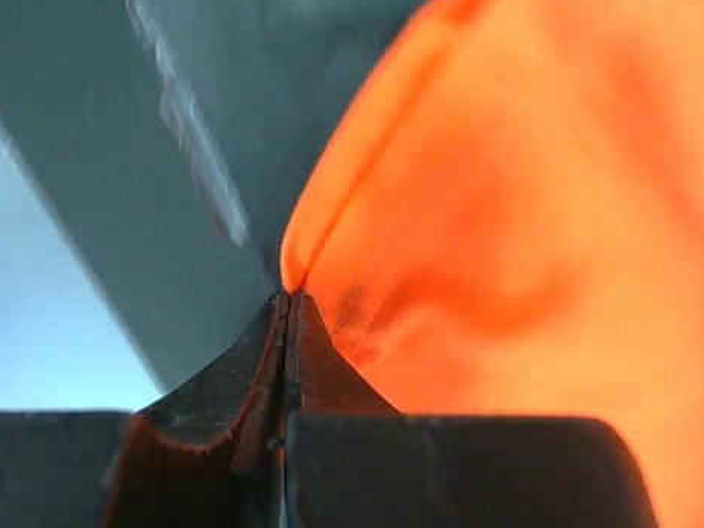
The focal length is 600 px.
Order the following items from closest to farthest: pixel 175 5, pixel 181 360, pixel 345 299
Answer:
pixel 175 5
pixel 345 299
pixel 181 360

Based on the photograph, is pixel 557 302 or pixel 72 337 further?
pixel 72 337

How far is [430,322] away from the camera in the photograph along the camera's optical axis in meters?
0.143

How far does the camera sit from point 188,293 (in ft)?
0.541

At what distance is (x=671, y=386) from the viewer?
14.5 centimetres

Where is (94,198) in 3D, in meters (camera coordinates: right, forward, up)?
(-0.068, 0.153, 0.017)

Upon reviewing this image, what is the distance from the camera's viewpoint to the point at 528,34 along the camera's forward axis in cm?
11.2

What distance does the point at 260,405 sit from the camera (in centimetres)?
8.0

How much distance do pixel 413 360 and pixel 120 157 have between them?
0.290ft

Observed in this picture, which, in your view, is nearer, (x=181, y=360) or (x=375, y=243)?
(x=375, y=243)

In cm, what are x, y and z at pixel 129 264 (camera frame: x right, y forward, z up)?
(-6.3, 16.4, 0.0)

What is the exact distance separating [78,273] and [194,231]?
45 millimetres

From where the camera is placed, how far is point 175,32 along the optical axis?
4.93 inches

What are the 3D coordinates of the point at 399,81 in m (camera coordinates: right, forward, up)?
(0.010, 0.120, 0.037)

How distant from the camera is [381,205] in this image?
0.435 ft

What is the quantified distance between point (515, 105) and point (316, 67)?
0.042m

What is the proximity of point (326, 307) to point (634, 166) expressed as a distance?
73 millimetres

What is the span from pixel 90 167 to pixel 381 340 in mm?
86

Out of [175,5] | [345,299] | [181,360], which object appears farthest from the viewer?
[181,360]

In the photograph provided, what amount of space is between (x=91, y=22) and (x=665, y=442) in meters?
0.170

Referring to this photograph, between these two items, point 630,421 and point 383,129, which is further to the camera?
point 630,421

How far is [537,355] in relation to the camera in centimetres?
14.4

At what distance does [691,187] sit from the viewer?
0.121 metres
